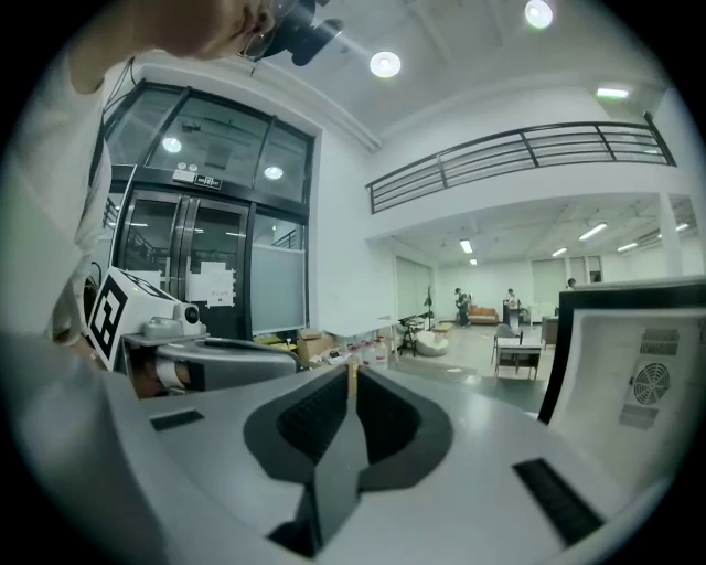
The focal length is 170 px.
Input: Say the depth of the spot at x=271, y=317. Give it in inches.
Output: 87.4 inches
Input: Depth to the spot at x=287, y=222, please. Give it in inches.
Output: 99.1 inches
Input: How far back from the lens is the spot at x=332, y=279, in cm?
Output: 267.7 centimeters
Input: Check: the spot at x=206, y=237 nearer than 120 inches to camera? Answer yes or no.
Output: yes
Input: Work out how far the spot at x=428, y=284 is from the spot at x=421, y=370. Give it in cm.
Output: 436.8 centimeters
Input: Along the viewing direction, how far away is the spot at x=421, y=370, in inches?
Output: 101.2 inches
